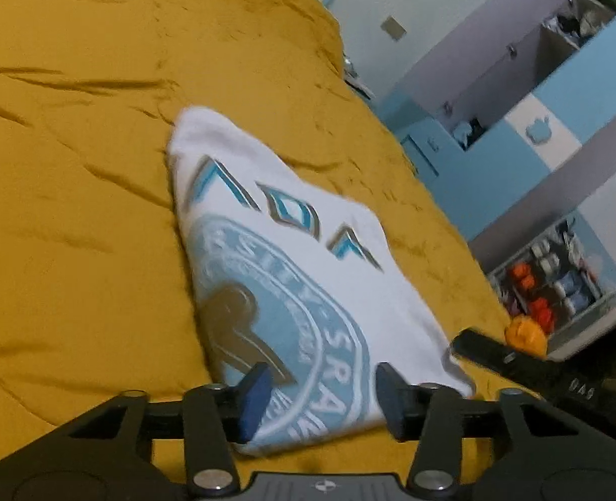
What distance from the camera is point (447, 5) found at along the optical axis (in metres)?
1.85

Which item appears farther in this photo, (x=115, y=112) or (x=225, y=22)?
(x=225, y=22)

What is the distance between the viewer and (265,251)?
28.0cm

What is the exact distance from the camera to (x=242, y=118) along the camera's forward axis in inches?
19.94

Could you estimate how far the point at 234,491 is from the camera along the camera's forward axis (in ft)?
0.19

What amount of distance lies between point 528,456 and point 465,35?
2.11 meters

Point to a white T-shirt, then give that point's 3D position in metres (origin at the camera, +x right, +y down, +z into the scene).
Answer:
(292, 267), at (-0.012, 0.013, 0.289)

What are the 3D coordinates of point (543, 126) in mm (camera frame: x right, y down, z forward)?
(1115, -620, 1487)

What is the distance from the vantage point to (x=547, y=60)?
1.77m

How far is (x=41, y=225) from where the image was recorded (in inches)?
7.71

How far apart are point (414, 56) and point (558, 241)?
143.5cm

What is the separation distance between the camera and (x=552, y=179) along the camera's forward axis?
4.901 ft

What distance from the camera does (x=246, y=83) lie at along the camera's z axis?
631 millimetres

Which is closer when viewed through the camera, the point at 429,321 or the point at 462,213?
the point at 429,321

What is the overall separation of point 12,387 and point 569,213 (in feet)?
7.55

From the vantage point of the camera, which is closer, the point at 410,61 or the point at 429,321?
the point at 429,321

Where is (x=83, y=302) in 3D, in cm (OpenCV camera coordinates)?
(-12.8, 2.7, 18.7)

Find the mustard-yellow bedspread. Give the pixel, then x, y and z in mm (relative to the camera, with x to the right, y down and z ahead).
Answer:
(46,171), at (-192, -62, 226)

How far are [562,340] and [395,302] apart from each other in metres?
1.78
